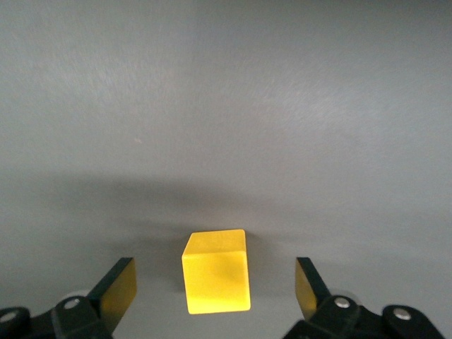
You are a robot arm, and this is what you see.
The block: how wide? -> 49 mm
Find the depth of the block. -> 206 mm
